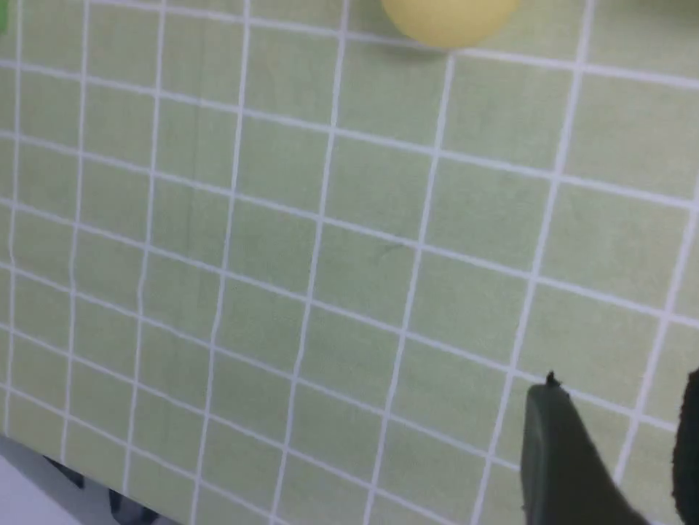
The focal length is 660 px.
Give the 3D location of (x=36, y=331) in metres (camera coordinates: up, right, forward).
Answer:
(-0.044, -0.199, 0.425)

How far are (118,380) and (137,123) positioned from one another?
15.0 cm

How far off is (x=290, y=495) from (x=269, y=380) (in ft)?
0.20

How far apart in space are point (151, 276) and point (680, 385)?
0.879 ft

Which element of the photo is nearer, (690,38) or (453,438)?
(690,38)

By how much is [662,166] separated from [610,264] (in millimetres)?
40

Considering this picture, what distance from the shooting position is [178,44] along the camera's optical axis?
342mm

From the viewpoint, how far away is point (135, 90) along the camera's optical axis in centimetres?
36.0

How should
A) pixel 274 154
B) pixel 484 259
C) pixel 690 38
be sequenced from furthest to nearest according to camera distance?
1. pixel 274 154
2. pixel 484 259
3. pixel 690 38

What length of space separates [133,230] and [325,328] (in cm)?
13.2

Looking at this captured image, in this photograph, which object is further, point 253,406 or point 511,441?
point 253,406

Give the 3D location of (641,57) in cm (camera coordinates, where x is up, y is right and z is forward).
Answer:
(7.3, 10.4, 23.6)

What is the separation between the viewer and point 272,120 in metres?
0.32

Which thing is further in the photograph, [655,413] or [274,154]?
[274,154]

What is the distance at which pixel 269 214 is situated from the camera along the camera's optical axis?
0.33m

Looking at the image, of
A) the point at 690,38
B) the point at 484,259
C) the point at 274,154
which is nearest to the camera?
the point at 690,38

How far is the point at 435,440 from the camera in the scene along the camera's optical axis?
294 mm

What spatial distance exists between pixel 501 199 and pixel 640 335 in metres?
0.07

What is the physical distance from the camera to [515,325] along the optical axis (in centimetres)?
27.0

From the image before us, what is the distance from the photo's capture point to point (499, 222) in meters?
0.27

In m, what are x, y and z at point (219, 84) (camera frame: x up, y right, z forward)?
(0.088, -0.064, 0.331)

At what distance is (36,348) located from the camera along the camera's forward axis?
1.402 ft

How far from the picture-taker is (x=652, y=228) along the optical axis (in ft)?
0.79
